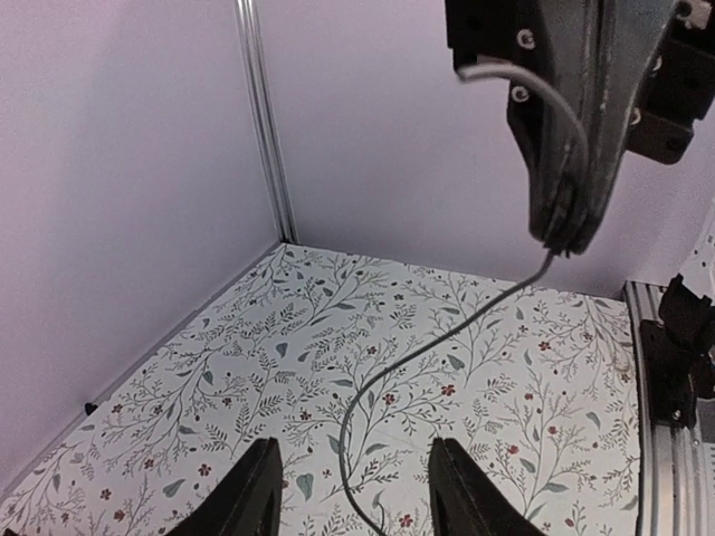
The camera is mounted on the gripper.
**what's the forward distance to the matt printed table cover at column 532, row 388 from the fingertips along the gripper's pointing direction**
0.262 m

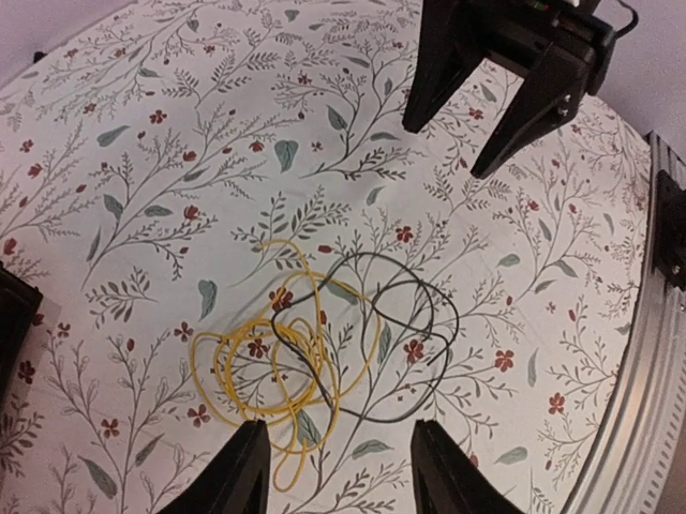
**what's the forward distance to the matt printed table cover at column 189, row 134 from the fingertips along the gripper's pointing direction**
0.233 m

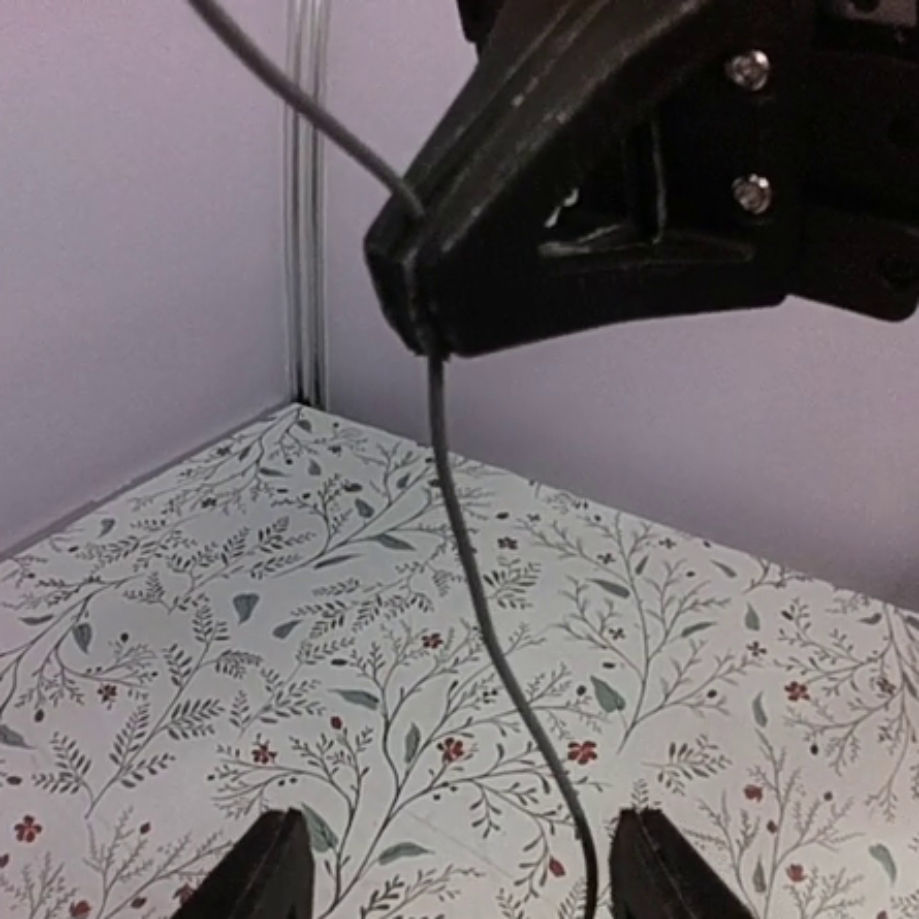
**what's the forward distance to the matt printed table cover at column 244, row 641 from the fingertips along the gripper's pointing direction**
0.292 m

